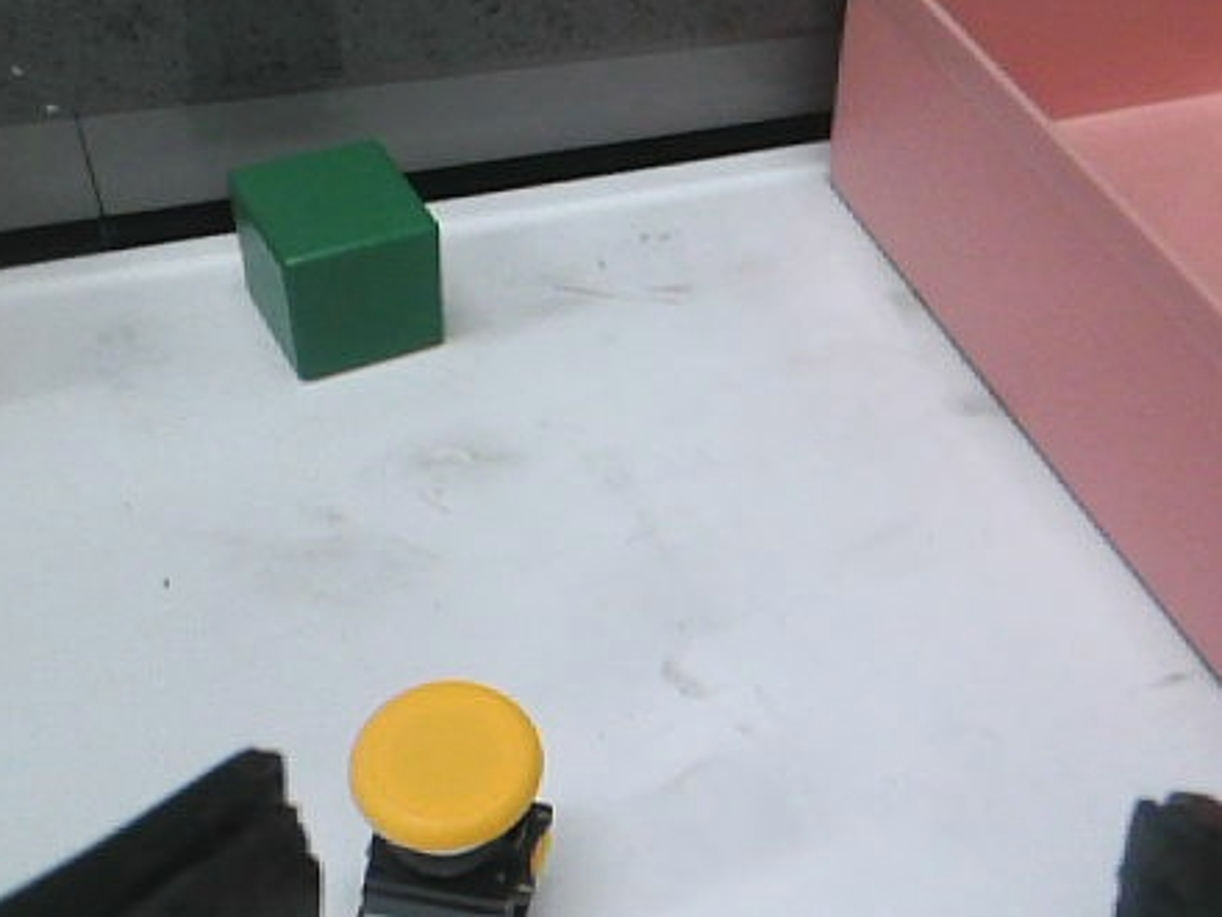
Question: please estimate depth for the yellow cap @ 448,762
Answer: Approximately 0.271 metres.

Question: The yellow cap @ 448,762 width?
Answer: Approximately 0.037 metres.

